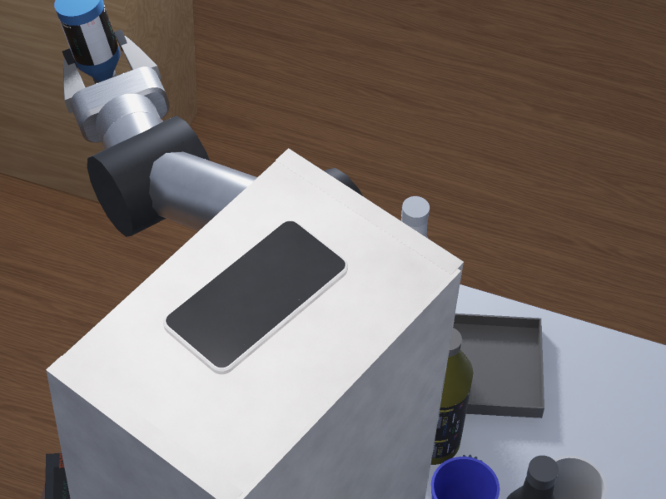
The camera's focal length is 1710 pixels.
The bottle at pixel (89, 37) sits 2.1 metres from the camera.
A string stretched from the tray at pixel (504, 364) to the phone at pixel (255, 297) would measure 0.7 metres.
The tray at pixel (504, 364) is at a depth of 2.0 metres.
The distance between the camera and the phone at pixel (255, 297) comes out to 1.4 metres.
Between point (658, 468) and point (166, 485), the one that lies farther from the camera is point (658, 468).
The photo places point (479, 432) at a depth of 2.0 metres.
Checking point (499, 341) against point (280, 325), the farther from the camera turns out to be point (499, 341).
